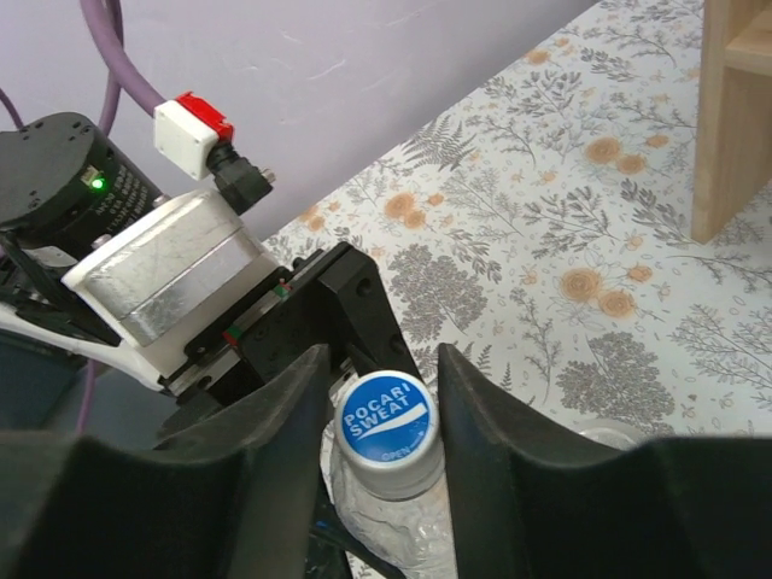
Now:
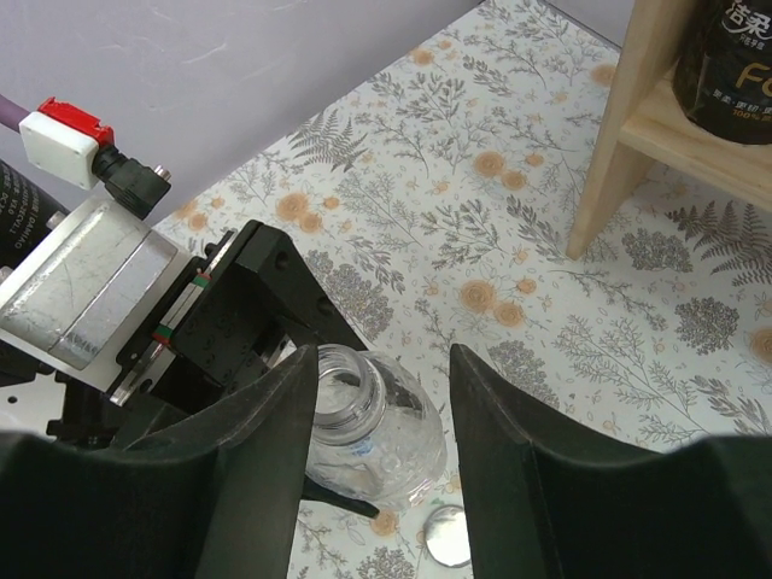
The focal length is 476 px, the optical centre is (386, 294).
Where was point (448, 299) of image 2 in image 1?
[546, 288]
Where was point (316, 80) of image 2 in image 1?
[431, 90]
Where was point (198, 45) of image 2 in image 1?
[320, 62]
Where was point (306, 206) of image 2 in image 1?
[412, 204]
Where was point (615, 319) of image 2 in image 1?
[757, 309]
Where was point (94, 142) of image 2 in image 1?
moved
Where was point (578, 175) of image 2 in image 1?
hidden
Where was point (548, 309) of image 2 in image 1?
[665, 298]
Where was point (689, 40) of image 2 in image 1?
out of view
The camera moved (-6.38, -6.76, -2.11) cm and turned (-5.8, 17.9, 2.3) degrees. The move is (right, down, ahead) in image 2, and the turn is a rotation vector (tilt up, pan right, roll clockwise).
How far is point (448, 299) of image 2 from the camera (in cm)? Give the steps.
Match in image 1: (546, 288)
Lens distortion: small
Corrected for the turn = (546, 288) rotated by (5.8, -17.9, -2.3) degrees = (391, 238)
Shift in y = 238 - 299 = -61 px
Pixels from centre = 238 - 294 = -56 px
Depth = (focal length × move down - pixels from centre × move ahead) / shift = (476 × (-6.76) - (-56) × (-2.11)) / (-61) = (-3217.76 - 118.16) / (-61) = -3335.92 / (-61) = 54.7 cm
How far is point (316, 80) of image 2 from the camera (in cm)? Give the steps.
Match in image 1: (431, 90)
Lens distortion: small
Corrected for the turn = (431, 90) rotated by (5.8, -17.9, -2.3) degrees = (269, 26)
Shift in y = 26 - 80 = -54 px
Pixels from centre = 26 - 294 = -268 px
Depth = (focal length × move down - pixels from centre × move ahead) / shift = (476 × (-6.76) - (-268) × (-2.11)) / (-54) = (-3217.76 - 565.48) / (-54) = -3783.24 / (-54) = 70.1 cm
